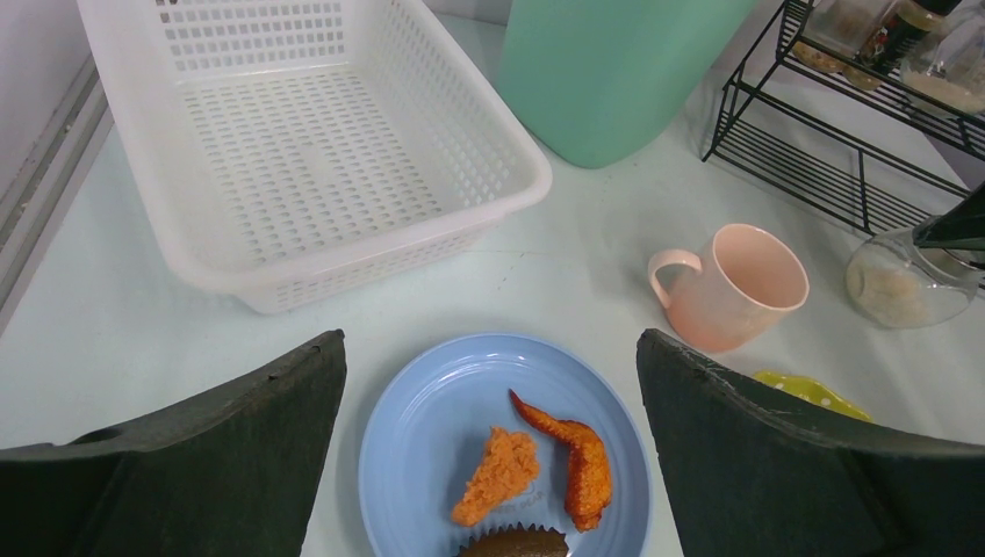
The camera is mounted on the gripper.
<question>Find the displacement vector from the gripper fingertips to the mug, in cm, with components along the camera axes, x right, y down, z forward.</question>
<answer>(18.6, -0.4, 24.3)</answer>
